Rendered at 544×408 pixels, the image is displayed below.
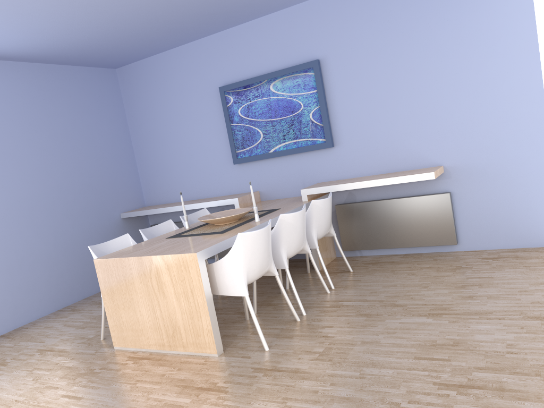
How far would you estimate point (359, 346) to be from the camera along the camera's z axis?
2.90m

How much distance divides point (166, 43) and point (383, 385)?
4.47 meters

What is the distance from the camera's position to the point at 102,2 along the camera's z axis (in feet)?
12.5

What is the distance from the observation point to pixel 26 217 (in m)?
4.93

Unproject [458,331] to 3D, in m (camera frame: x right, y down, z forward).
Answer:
(1.13, 0.77, 2.86)

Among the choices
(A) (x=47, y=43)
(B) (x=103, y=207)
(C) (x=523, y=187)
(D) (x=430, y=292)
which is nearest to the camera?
(D) (x=430, y=292)

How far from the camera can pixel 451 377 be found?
7.77 feet

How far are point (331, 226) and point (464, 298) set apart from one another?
145 cm

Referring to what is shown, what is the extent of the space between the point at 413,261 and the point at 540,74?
1.94 m

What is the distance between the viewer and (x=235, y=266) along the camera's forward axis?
3129mm

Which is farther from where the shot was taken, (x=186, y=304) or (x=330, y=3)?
(x=330, y=3)

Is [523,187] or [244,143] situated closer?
[523,187]

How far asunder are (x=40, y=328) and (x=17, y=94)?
2.44 metres

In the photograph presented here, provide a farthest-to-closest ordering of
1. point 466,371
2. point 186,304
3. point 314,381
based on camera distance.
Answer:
point 186,304 > point 314,381 > point 466,371

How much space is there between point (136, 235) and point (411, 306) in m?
3.98

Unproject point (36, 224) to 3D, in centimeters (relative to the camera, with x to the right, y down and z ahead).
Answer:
(-251, 22, 502)

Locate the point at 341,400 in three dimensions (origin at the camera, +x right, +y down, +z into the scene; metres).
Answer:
(0.35, 0.98, 2.35)

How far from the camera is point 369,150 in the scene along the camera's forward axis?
15.7 feet

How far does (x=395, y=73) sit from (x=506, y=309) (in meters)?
2.45

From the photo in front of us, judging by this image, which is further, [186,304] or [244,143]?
[244,143]

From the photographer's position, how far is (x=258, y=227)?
3740 millimetres

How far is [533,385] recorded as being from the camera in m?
2.17

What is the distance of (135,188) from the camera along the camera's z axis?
6286mm
